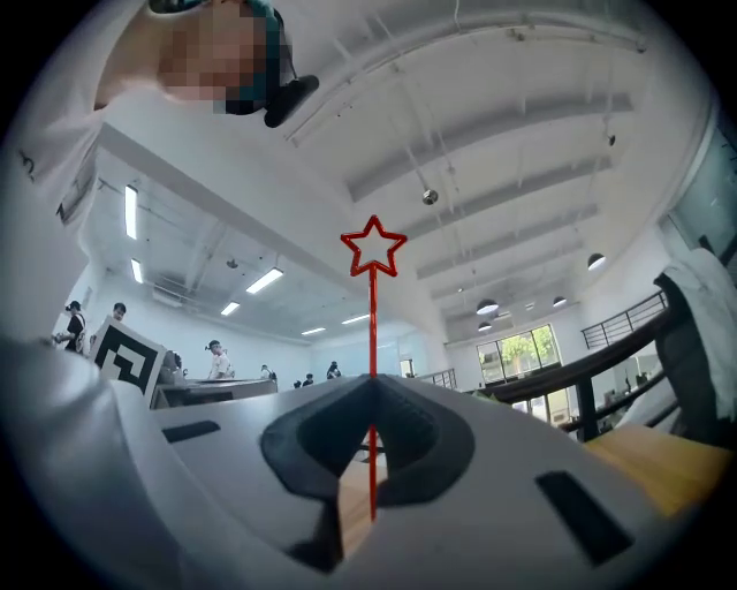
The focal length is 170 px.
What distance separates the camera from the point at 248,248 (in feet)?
10.440

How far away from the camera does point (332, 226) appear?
1.845 m

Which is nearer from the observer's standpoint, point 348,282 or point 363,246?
point 348,282

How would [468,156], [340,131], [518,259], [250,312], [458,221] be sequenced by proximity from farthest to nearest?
[250,312] > [518,259] > [458,221] > [468,156] > [340,131]

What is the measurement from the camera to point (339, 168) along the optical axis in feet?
6.884

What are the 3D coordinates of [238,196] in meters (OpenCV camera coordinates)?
(-0.918, -0.654, 0.918)

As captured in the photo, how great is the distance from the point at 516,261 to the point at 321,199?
5314 millimetres

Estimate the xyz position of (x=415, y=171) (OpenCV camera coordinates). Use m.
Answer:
(0.565, -1.673, 2.078)

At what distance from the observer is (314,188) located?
5.775 feet

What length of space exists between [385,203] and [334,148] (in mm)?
1226

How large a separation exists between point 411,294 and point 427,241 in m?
1.244

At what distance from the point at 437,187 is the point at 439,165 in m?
0.487

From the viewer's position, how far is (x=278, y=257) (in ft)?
11.440

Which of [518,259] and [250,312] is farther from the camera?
[250,312]

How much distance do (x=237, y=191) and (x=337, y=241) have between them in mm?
1092

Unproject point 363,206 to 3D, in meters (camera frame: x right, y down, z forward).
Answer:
(-0.174, -1.399, 2.661)

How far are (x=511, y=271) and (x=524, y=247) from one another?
35.30 inches

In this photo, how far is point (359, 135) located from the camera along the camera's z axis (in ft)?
5.613

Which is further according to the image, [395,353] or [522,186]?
[395,353]

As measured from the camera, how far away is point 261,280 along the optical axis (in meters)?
2.855

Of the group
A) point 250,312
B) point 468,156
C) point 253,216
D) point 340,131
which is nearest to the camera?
point 253,216

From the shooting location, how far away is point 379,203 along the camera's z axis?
2747 millimetres

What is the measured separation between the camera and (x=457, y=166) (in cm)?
217.5
